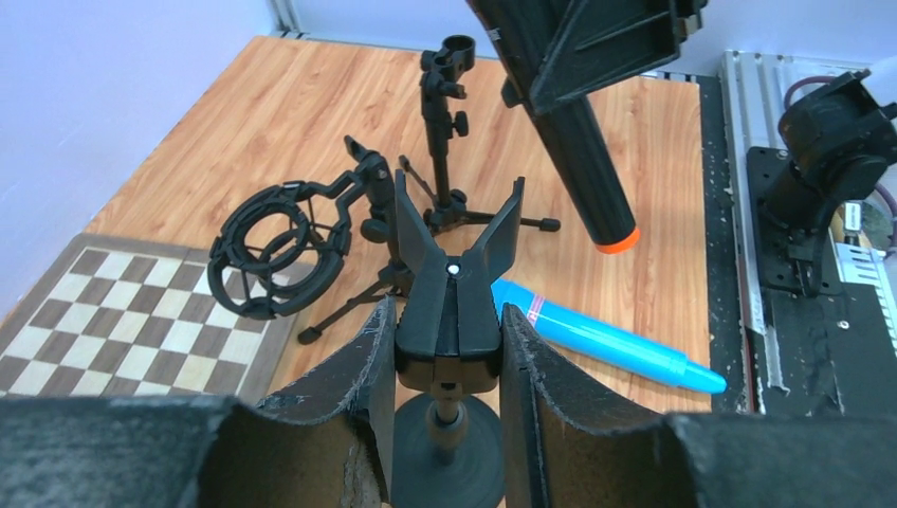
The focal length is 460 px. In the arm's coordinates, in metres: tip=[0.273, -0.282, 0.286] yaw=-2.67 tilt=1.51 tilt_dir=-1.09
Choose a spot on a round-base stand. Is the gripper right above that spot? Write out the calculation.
Round-base stand: at (434, 484)
Spot straight below the gripper: (452, 311)
Gap right in the image: about -0.040 m
Gap up in the image: about -0.009 m
Image right, in the arm's axes = (cos(yaw), sin(yaw)) = (cos(-2.67), sin(-2.67)) = (-0.891, -0.454)
Image up, in the arm's axes = (-sin(yaw), cos(yaw)) = (0.454, -0.891)
Move = gap right * image right + gap up * image up = -0.040 * (-0.891, -0.454) + (-0.009) * (0.454, -0.891) = (0.032, 0.026) m
Goal = tip + move = (0.273, -0.282) + (0.032, 0.026) = (0.305, -0.256) m
Length of the move = sqrt(0.032^2 + 0.026^2) = 0.041 m
Lined up (within 0.02 m)? 0.041 >= 0.02, so no
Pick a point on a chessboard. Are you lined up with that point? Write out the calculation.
Chessboard: at (120, 328)
Spot straight below the gripper: (452, 311)
Gap right in the image: about -0.346 m
Gap up in the image: about 0.125 m, after correcting for the viewing angle (in raw pixels, the point is below the landing spot)
Image right, in the arm's axes = (cos(yaw), sin(yaw)) = (cos(-2.67), sin(-2.67)) = (-0.891, -0.454)
Image up, in the arm's axes = (-sin(yaw), cos(yaw)) = (0.454, -0.891)
Move = gap right * image right + gap up * image up = -0.346 * (-0.891, -0.454) + 0.125 * (0.454, -0.891) = (0.365, 0.046) m
Goal = tip + move = (0.273, -0.282) + (0.365, 0.046) = (0.638, -0.236) m
Length of the move = sqrt(0.365^2 + 0.046^2) = 0.368 m
Lined up (within 0.02 m)? 0.368 >= 0.02, so no
